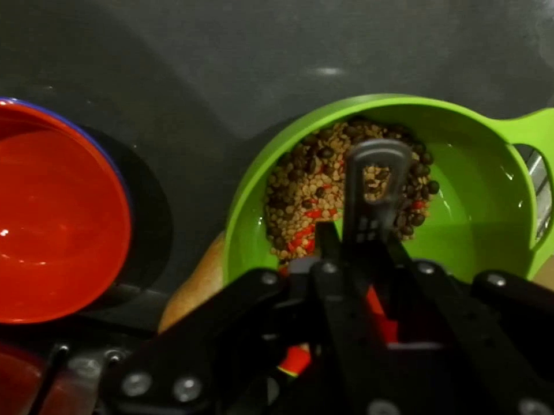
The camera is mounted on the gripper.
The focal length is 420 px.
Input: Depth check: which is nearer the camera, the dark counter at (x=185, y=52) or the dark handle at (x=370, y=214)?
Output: The dark handle
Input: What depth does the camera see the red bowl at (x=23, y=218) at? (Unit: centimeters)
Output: Roughly 29.7 centimetres
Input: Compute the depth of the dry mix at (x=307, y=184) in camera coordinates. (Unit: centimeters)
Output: Roughly 29.4 centimetres
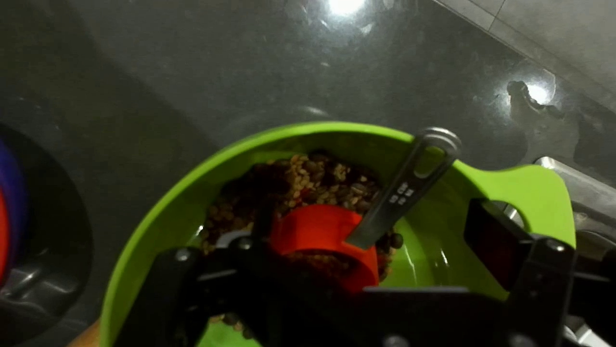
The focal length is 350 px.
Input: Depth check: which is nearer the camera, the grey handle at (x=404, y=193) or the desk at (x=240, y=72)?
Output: The grey handle
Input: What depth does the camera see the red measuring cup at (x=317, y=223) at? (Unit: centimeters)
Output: Roughly 19.4 centimetres
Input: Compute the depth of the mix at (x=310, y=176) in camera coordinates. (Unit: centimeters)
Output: Roughly 20.7 centimetres
